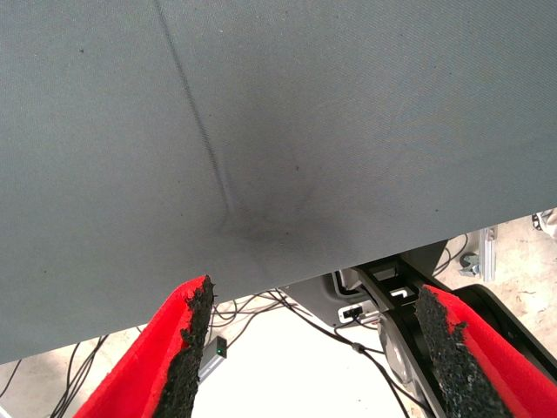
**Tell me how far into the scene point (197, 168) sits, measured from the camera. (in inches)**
7.8 inches

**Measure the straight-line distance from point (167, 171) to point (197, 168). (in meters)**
0.018 meters

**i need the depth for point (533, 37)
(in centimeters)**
19.7 centimeters

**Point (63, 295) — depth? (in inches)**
8.6 inches

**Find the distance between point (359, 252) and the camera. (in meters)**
0.239 meters

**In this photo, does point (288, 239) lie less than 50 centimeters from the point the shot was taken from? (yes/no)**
Yes

